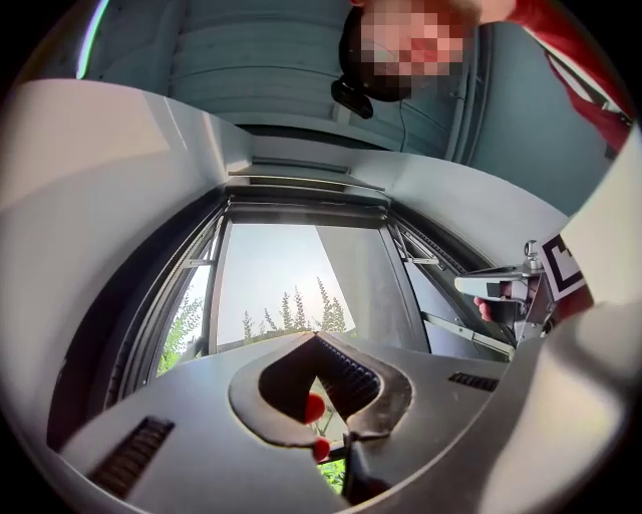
What's the depth of the top rail @ (x=306, y=206) in this frame?
A) 20.9 inches
B) 44.5 inches
C) 9.8 inches
-> A
Range to the surface at (x=217, y=152)?
A) 1.5 inches
B) 7.0 inches
C) 3.3 inches
D) 15.0 inches
-> D
How much is the distance from the surface at (x=260, y=275) to the top rail @ (x=306, y=206)?
A) 3.1 inches
B) 6.0 inches
C) 1.7 inches
D) 11.4 inches
-> D
Please report the distance between the lens and the surface at (x=217, y=183).
A) 36.8 inches
B) 17.2 inches
C) 168.1 inches
D) 78.7 inches
-> B
From the camera, how far is the surface at (x=260, y=275)?
A) 17.7 inches
B) 30.3 inches
-> A
Give the 3D distance separating the surface at (x=396, y=168) and the surface at (x=413, y=155).
A) 4.6 inches
B) 10.1 inches
-> A
